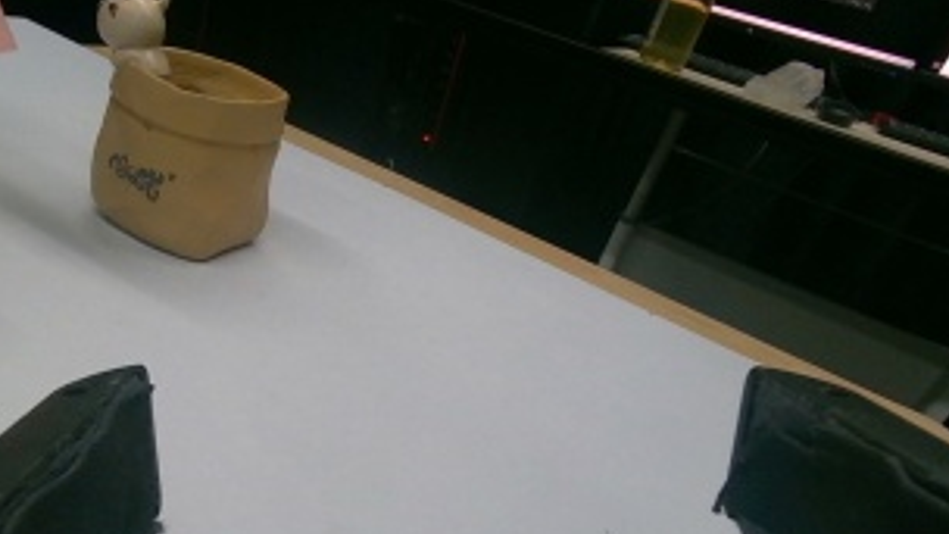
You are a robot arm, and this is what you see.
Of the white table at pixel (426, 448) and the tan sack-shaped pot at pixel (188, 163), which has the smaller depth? the white table
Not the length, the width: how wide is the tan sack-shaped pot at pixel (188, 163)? 80 mm
